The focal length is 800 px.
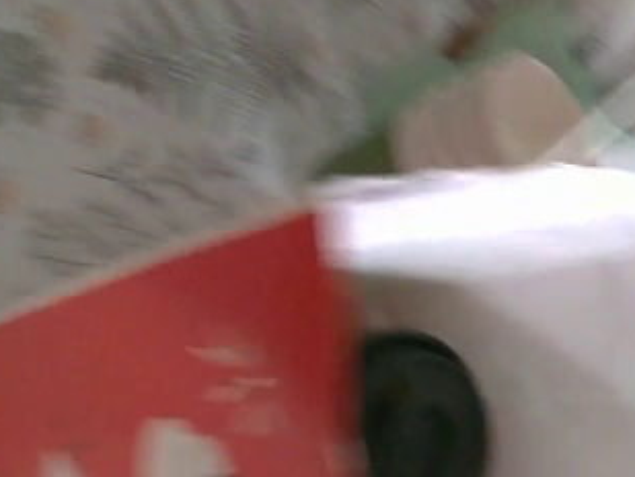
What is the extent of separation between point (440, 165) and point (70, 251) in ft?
0.601

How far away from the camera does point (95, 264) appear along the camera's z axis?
390 mm

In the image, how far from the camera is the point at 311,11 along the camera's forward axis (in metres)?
0.533

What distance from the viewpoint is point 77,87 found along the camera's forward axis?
1.316 ft

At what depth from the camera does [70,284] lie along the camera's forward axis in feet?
1.248

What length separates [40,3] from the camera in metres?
0.397

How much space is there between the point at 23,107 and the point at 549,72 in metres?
0.266

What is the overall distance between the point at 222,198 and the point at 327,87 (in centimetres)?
12.5

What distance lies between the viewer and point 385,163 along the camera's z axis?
42.1 centimetres

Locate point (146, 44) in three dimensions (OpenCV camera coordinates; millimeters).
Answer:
(-95, -108, 436)

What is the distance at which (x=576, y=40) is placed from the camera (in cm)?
43.5

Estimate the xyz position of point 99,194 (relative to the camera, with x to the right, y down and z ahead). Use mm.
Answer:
(-109, -22, 399)

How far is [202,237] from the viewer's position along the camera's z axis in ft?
1.431

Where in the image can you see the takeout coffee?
(420, 436)
